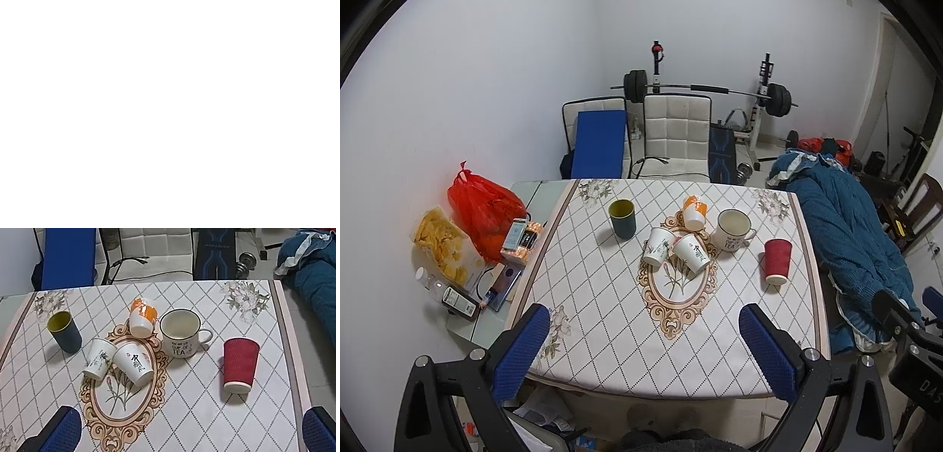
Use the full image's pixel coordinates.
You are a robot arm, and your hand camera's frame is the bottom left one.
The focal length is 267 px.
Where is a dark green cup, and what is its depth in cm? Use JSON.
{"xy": [64, 331], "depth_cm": 60.7}
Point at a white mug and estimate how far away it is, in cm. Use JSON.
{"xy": [183, 333], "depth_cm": 60.6}
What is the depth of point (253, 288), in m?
0.817
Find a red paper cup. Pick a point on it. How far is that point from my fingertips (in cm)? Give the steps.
Where the fingertips would meet: pixel (193, 404), depth ≈ 12.9 cm
Red paper cup: pixel (238, 364), depth ≈ 56.9 cm
Forward = object depth - fingertip depth = 56.9 - 12.9 = 44.0 cm
Right of the fingertips ≈ 10.2 cm
Down from the fingertips ≈ 3.6 cm
Straight-line distance = √(forward² + right² + down²) = √(44.0² + 10.2² + 3.6²) = 45.3 cm
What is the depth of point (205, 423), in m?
0.553
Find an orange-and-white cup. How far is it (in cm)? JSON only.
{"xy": [142, 315], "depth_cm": 66.9}
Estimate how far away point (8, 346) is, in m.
0.697
